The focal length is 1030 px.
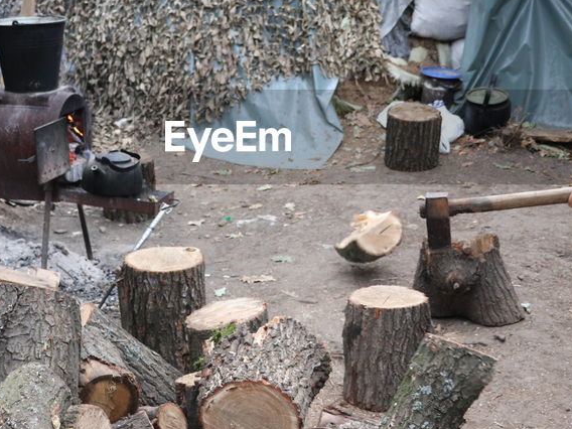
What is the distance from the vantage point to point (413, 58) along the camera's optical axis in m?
10.4

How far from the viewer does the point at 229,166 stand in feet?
31.1

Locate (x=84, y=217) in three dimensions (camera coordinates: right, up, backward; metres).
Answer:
(-1.30, -0.01, -6.73)

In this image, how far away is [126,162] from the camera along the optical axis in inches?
241

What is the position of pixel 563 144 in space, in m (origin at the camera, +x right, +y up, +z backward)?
(2.55, 0.64, -9.38)

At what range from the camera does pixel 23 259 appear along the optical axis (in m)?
6.55

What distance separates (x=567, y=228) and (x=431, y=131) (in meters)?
2.02

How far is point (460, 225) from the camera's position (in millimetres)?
7498

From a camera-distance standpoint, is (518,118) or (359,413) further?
(518,118)

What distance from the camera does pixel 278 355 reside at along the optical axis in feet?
12.9

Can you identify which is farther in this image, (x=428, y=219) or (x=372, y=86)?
(x=372, y=86)

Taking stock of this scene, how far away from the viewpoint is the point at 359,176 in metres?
9.05

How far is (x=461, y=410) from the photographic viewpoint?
13.0 ft

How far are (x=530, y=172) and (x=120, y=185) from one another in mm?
4104

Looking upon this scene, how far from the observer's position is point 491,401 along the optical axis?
479 cm

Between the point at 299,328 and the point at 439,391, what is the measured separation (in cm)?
62

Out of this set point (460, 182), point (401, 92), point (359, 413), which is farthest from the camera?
point (401, 92)

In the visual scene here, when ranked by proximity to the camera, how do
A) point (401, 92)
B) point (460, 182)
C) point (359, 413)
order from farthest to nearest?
point (401, 92), point (460, 182), point (359, 413)

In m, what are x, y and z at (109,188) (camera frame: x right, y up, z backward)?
(-1.04, 0.15, -6.12)

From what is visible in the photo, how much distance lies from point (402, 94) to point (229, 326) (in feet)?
20.5

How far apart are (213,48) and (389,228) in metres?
4.11

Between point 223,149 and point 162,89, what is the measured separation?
3.06 ft

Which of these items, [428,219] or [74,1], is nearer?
[428,219]
